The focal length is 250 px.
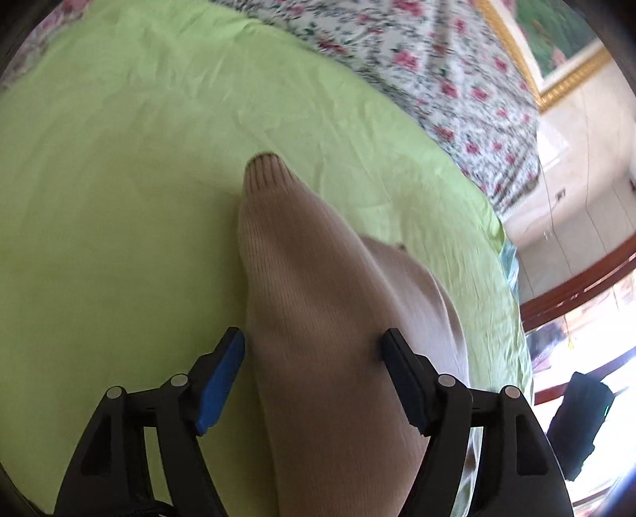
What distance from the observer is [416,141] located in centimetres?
40.9

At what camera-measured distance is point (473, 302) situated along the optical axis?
15.19 inches

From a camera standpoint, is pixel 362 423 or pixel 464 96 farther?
pixel 464 96

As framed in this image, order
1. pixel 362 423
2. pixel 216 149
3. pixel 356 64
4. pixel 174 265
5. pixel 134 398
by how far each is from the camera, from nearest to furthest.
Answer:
pixel 134 398 < pixel 362 423 < pixel 174 265 < pixel 216 149 < pixel 356 64

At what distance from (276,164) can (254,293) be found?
0.284 feet

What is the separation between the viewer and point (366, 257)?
0.471 feet

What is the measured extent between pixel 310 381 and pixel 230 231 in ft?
0.391

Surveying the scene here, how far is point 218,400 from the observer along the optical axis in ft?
0.252

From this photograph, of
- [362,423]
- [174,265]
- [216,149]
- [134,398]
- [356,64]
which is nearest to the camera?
[134,398]

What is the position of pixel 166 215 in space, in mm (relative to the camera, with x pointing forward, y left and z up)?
(146, 104, 35)

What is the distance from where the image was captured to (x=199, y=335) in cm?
13.3

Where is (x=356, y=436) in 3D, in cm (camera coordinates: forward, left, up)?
(9.5, -2.0, -8.2)

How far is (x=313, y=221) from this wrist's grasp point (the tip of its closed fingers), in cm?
6.1

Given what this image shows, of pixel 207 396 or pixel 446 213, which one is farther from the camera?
pixel 446 213

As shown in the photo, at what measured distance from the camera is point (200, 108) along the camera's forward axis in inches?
7.54

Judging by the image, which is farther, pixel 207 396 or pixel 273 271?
pixel 273 271

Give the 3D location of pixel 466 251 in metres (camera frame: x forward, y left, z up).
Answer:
(0.444, -0.317, 0.030)

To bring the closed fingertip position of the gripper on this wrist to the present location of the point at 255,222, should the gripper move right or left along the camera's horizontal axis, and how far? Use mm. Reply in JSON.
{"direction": "left", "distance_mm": 37}

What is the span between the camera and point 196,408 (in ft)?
0.207

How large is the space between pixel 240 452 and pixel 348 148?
38.4 cm

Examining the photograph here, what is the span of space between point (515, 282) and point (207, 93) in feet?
6.196

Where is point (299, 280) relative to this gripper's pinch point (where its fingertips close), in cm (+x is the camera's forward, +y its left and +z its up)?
(0.1, 0.9, 2.6)

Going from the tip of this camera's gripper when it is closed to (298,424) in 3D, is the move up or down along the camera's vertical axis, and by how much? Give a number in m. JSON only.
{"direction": "down", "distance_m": 0.046}

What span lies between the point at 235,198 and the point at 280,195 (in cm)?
5.9

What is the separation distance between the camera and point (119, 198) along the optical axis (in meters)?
0.125

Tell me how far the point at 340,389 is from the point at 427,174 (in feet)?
1.556

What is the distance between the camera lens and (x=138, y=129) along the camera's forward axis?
145 mm
